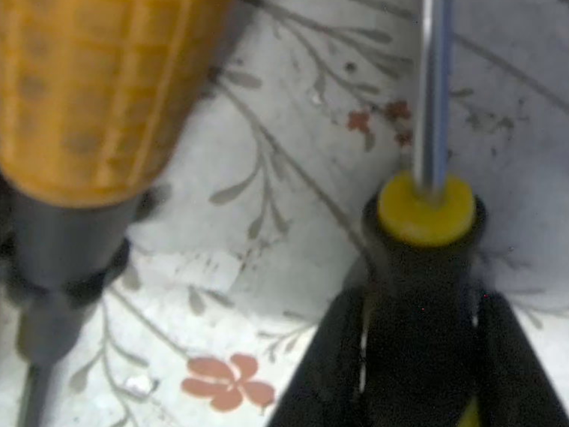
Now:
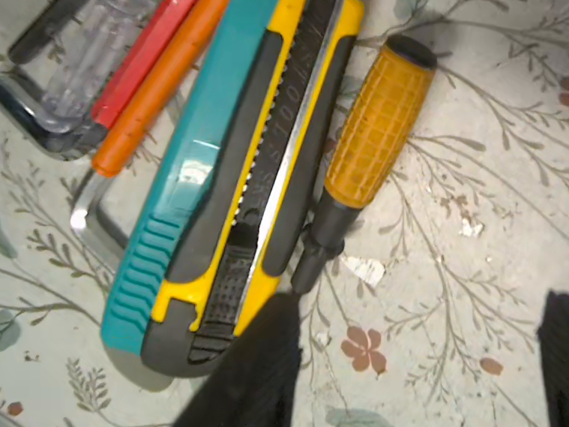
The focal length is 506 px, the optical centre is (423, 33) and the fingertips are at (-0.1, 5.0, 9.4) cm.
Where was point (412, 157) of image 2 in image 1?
[262, 33]
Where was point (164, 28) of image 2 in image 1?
out of view
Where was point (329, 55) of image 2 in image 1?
out of view
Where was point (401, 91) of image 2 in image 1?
out of view
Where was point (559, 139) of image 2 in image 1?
out of view
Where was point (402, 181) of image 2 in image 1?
[246, 92]
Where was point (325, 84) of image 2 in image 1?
out of view
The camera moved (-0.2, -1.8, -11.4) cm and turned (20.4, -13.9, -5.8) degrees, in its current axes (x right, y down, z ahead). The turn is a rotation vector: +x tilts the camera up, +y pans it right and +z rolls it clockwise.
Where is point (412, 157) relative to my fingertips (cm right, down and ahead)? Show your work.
Same point in image 1: (262, 33)
Lens distortion: small, but non-square pixels can throw off triangulation
Estimated depth ≈ 18.5 cm
Right of the camera ≈ -0.4 cm
Down from the camera ≈ 4.2 cm
From the fingertips = (right, down, depth) − fingertips = (-0.4, 4.2, 18.5) − (-0.1, 5.0, 9.4) = (-0.3, -0.8, 9.1) cm
Would the fingertips close on that exact spot? no
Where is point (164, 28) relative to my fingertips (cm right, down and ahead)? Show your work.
Same point in image 1: out of view, so can't triangulate
Estimated depth ≈ 18.9 cm
Right of the camera = (x − centre x) × depth / focal length = (164 − 423) × 18.9 / 506 = -9.7 cm
Down from the camera = (y − centre y) × depth / focal length = (28 − 33) × 18.9 / 506 = -0.2 cm
From the fingertips = (right, down, depth) − fingertips = (-9.7, -0.2, 18.9) − (-0.1, 5.0, 9.4) = (-9.6, -5.2, 9.5) cm
Would the fingertips close on that exact spot? no
